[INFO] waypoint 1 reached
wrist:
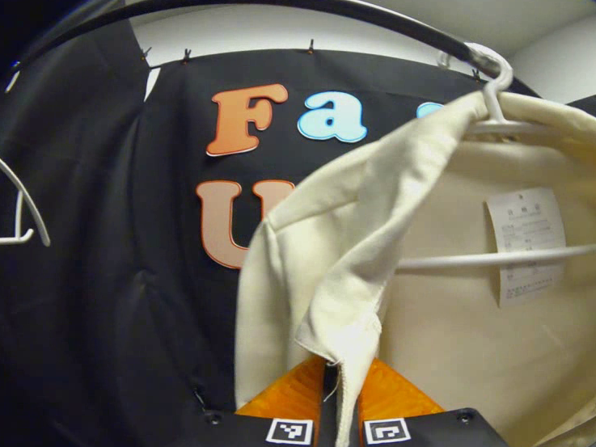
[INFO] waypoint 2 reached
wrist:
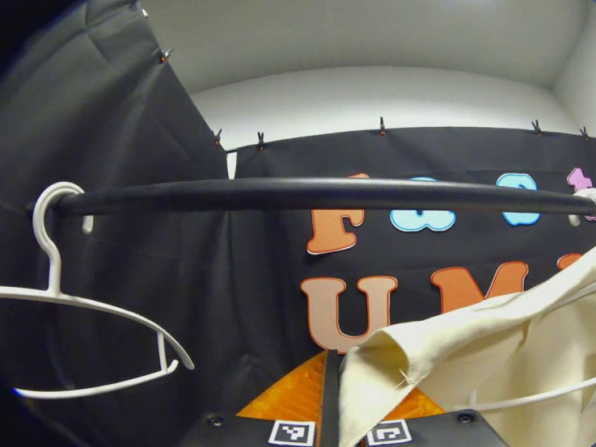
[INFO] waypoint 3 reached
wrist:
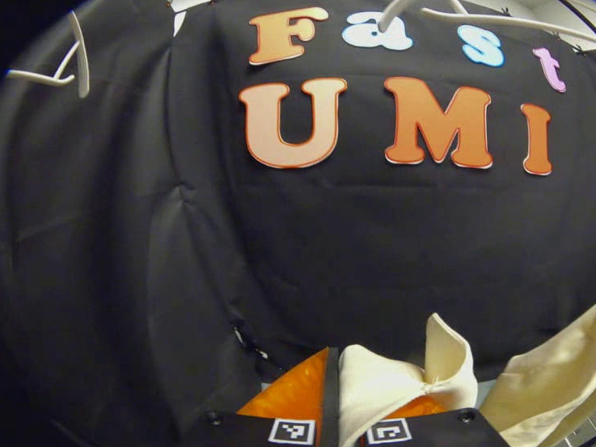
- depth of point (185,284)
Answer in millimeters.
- 733 millimeters
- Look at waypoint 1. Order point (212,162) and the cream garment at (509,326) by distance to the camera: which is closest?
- the cream garment at (509,326)
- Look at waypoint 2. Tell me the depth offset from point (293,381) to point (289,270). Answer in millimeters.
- 785 millimeters
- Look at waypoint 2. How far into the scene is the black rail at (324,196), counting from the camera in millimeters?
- 129 millimeters
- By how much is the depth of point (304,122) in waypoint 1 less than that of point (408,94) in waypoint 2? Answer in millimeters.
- 558 millimeters
